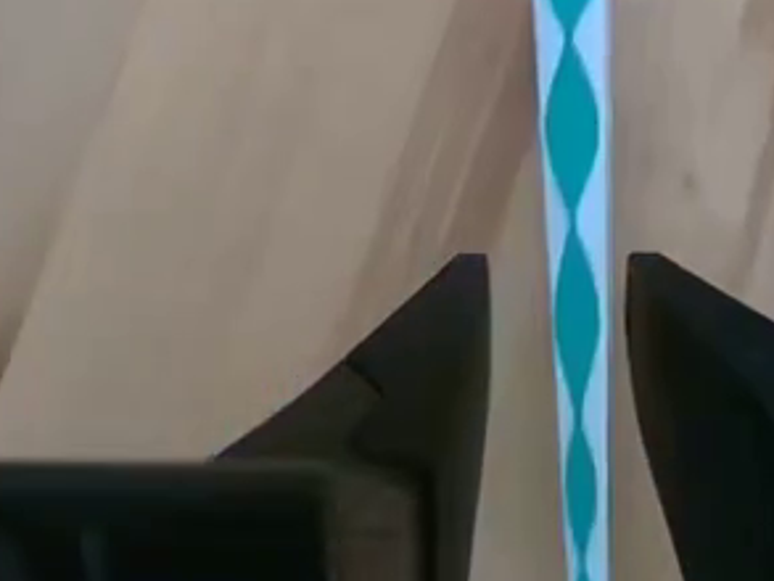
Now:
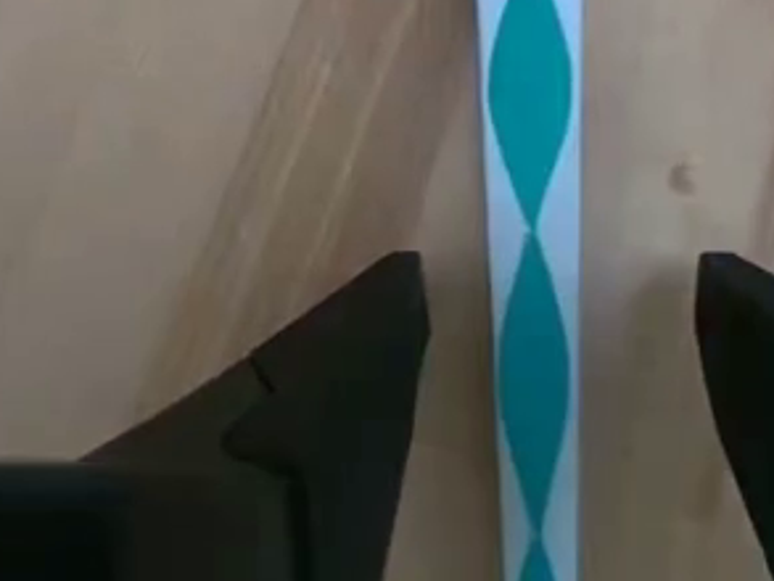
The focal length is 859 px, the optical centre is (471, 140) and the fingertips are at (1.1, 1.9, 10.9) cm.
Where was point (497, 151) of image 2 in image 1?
[550, 173]
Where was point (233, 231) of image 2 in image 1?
[388, 236]
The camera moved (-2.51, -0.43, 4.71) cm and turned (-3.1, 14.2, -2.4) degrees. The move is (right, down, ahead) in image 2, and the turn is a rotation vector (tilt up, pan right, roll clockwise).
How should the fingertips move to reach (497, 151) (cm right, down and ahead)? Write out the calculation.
Match in image 1: (550, 173)
Lens distortion: small
Without the rotation = (550, 173) rotated by (3.1, -14.2, 2.4) degrees = (335, 125)
Shift in x = 335 - 497 = -162 px
Pixels from centre = 335 - 471 = -136 px
Depth = (focal length · move right - pixels from centre · move ahead) / shift = (859 · (-2.51) - (-136) · 4.71) / (-162) = (-2156.09 - (-640.56)) / (-162) = -1515.53 / (-162) = 9.4 cm
Right of the camera = (x - centre x) · depth / focal length = (497 - 471) · 9.4 / 859 = 0.3 cm
Down from the camera = (y - centre y) · depth / focal length = (151 - 140) · 9.4 / 859 = 0.1 cm
Offset = (right, down, depth) - fingertips = (0.3, 0.1, 9.4) - (1.1, 1.9, 10.9) = (-0.8, -1.8, -1.5) cm
Would the fingertips close on that exact spot? no
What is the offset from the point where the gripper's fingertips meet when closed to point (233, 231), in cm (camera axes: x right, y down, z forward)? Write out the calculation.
Match in image 1: (388, 236)
Lens distortion: small
Without the rotation = (388, 236) rotated by (3.1, -14.2, 2.4) degrees = (161, 185)
Shift in x = 161 - 233 = -72 px
Pixels from centre = 161 - 471 = -310 px
Depth = (focal length · move right - pixels from centre · move ahead) / shift = (859 · (-2.51) - (-310) · 4.71) / (-72) = (-2156.09 - (-1460.1)) / (-72) = -695.99 / (-72) = 9.7 cm
Right of the camera = (x - centre x) · depth / focal length = (233 - 471) · 9.7 / 859 = -2.7 cm
Down from the camera = (y - centre y) · depth / focal length = (231 - 140) · 9.7 / 859 = 1.0 cm
Offset = (right, down, depth) - fingertips = (-2.7, 1.0, 9.7) - (1.1, 1.9, 10.9) = (-3.8, -0.9, -1.2) cm
Would the fingertips close on that exact spot? maybe
